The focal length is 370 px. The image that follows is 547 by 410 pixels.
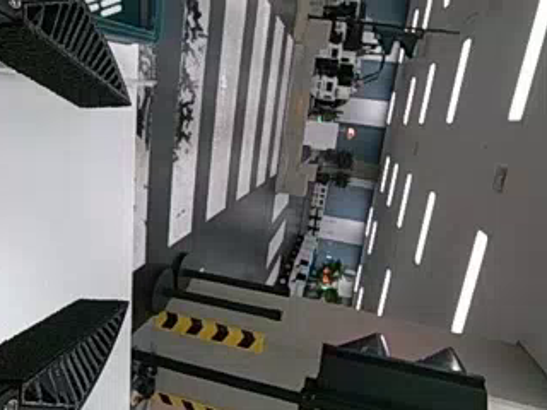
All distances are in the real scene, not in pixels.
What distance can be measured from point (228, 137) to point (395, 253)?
5965 millimetres

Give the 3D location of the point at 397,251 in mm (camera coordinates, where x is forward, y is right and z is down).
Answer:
(8226, 2714, 1035)

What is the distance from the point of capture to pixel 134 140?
64.1 cm

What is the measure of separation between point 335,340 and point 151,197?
1.64 metres

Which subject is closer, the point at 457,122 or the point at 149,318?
the point at 149,318

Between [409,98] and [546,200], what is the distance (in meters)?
7.95

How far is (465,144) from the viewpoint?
505.3cm

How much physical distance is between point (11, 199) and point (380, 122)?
44.096ft

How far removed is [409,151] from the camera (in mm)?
9016

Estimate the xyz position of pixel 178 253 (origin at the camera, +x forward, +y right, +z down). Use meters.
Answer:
(2.872, -0.740, 0.381)

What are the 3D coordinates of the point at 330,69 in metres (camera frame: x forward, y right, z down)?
(8.700, 1.336, -3.187)

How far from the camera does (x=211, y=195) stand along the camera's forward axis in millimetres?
3385

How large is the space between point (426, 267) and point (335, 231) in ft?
25.64

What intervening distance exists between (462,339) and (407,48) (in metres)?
4.64

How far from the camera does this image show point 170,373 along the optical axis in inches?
105.81

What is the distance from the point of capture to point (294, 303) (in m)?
3.17

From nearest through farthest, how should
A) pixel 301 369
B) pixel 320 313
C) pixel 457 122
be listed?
pixel 301 369, pixel 320 313, pixel 457 122

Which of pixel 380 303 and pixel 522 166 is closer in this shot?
pixel 522 166

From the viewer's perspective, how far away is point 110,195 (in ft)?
1.98

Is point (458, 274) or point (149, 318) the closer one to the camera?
point (149, 318)

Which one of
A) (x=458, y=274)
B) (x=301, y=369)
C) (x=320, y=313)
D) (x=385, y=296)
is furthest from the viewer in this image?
(x=385, y=296)

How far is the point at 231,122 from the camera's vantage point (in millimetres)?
3572

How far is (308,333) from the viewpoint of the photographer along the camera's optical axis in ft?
8.97
